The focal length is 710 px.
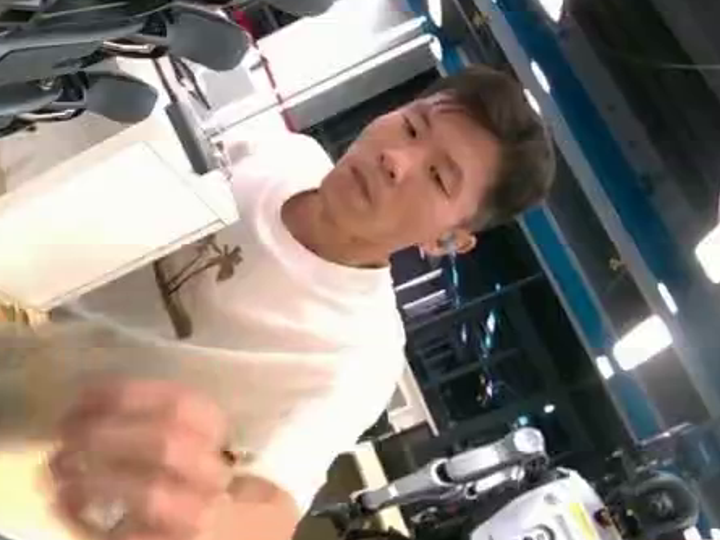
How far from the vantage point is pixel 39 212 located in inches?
21.88

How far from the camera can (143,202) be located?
60.4 cm

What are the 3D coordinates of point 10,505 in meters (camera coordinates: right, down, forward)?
(-0.308, 0.209, 0.572)

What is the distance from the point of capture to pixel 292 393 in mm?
899

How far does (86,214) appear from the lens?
587mm

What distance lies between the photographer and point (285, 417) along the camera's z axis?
0.891 metres

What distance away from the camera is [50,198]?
21.37 inches

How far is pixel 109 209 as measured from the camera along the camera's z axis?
0.593 metres

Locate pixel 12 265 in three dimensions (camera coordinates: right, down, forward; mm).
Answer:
(-324, -5, 614)

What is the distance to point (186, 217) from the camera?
657 mm

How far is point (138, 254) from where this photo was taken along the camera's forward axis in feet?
2.258
